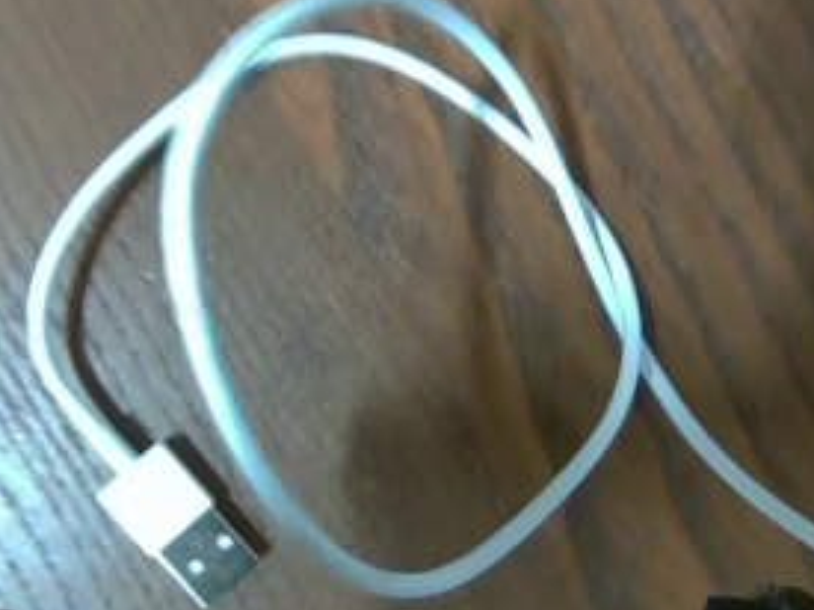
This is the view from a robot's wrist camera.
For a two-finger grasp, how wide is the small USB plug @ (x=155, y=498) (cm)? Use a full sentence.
The span of the small USB plug @ (x=155, y=498) from edge to edge is 1.3 cm.
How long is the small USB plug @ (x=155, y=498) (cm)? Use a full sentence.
The maximum extent of the small USB plug @ (x=155, y=498) is roughly 2.6 cm.
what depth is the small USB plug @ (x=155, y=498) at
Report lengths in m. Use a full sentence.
The small USB plug @ (x=155, y=498) appears at a camera distance of 0.157 m.
